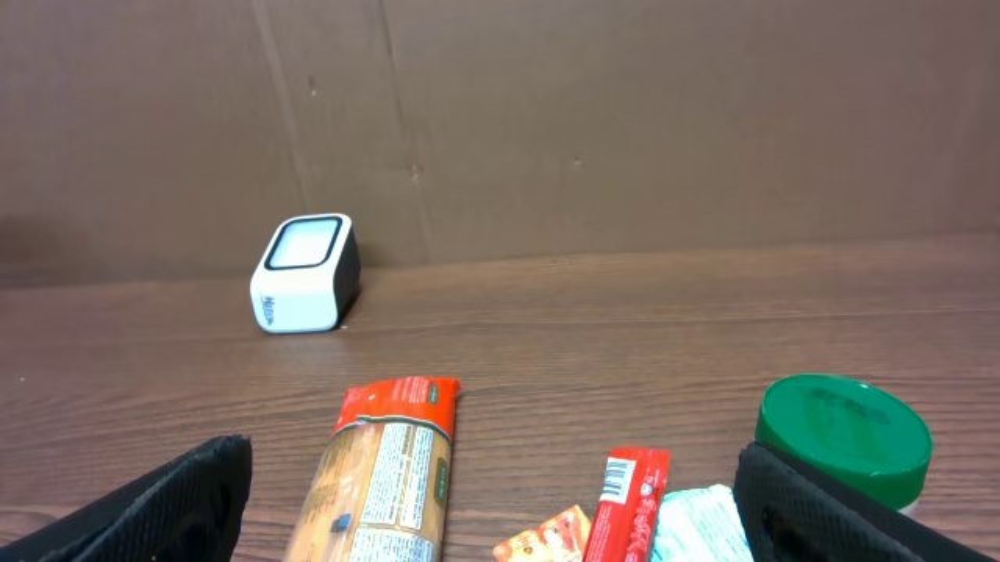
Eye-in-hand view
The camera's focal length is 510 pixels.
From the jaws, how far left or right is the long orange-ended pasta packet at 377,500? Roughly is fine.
left by 7 centimetres
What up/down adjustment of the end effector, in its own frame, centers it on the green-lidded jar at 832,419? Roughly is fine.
down by 8 centimetres
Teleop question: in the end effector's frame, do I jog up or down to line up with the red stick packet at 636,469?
down
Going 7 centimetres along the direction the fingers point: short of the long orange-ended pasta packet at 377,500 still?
yes
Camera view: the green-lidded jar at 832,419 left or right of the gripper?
right
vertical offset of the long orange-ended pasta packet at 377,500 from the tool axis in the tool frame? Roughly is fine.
down by 15 centimetres
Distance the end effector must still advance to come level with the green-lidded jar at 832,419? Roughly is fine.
about 11 centimetres
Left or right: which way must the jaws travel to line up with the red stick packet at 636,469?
right
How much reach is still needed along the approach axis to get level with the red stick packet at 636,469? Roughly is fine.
about 14 centimetres
